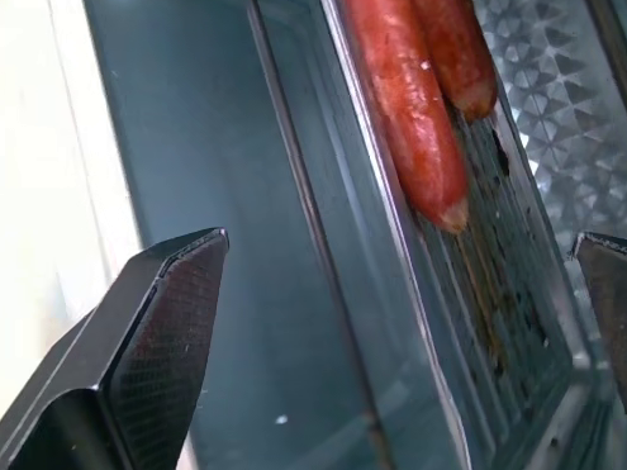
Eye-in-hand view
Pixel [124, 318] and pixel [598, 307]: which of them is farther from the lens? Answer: The farther one is pixel [598, 307].
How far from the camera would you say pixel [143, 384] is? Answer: It's 2.6 inches away.
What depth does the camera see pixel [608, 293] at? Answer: Estimated at 3.6 inches.
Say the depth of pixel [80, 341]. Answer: That's 2.6 inches.
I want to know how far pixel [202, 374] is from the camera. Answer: 3.3 inches from the camera.
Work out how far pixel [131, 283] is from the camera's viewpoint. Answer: Looks like 2.9 inches.
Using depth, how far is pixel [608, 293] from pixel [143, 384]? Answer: About 3.2 inches apart.
